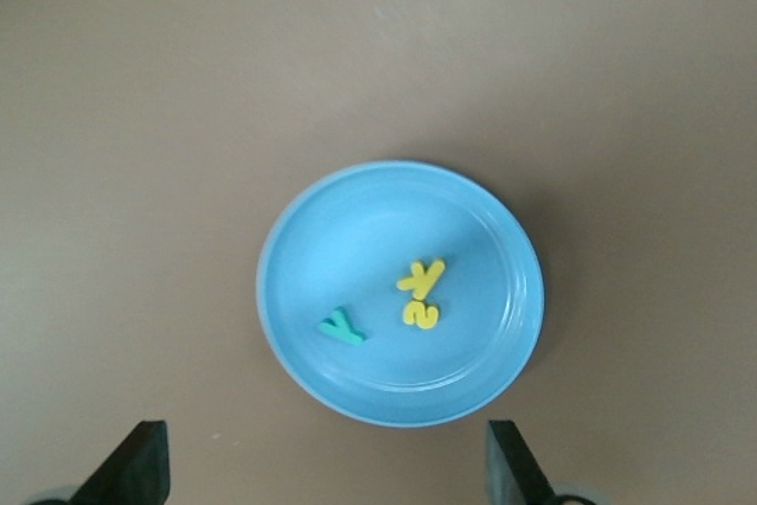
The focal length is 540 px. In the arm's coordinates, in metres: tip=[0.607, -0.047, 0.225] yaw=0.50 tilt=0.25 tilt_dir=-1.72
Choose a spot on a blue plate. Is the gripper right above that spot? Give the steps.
Blue plate: pixel (471, 369)
Spot straight below the gripper: (397, 226)
Offset right in the image ≈ 0.054 m
Offset up in the image ≈ -0.105 m
Image right, in the arm's axes = (cos(yaw), sin(yaw)) = (cos(0.50), sin(0.50)) = (0.878, 0.479)
Image up, in the arm's axes = (-sin(yaw), cos(yaw)) = (-0.479, 0.878)
Move = offset right × image right + offset up × image up = 0.054 × (0.878, 0.479) + (-0.105) × (-0.479, 0.878) = (0.098, -0.066) m
Goal = tip + move = (0.607, -0.047) + (0.098, -0.066) = (0.705, -0.113) m
Distance to move = √(0.098² + (-0.066)²) = 0.118 m
Lined up (within 0.02 m)? 0.118 ≥ 0.02, so no
